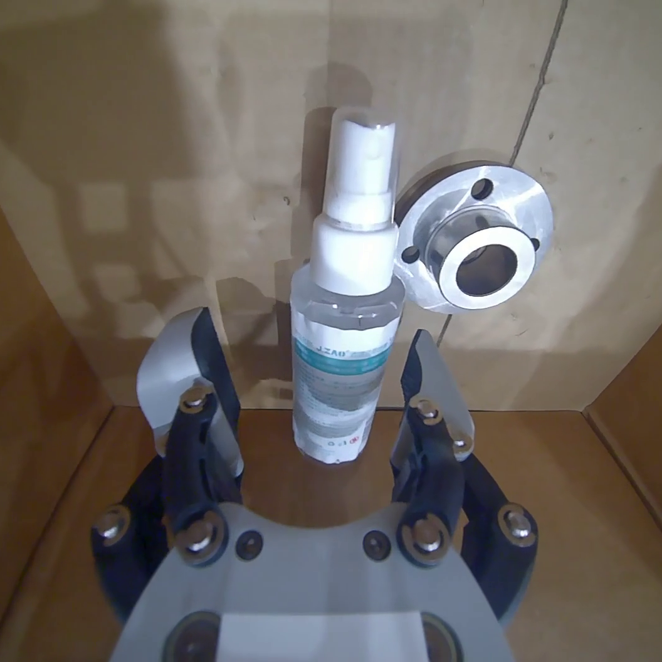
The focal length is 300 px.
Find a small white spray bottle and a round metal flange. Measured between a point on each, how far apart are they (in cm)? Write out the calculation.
Small white spray bottle: at (348, 299), depth: about 9.3 cm
Round metal flange: at (476, 228), depth: about 9.0 cm
Difference in the image plane: about 4.4 cm
Depth difference = 9.3 - 9.0 = 0.3 cm
Straight-line distance = sqrt(difference in the image plane^2 + depth difference^2) = sqrt(4.4^2 + 0.3^2) = 4.4 cm
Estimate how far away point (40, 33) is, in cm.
7.2
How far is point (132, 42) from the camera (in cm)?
7.6
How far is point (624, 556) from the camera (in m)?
0.119
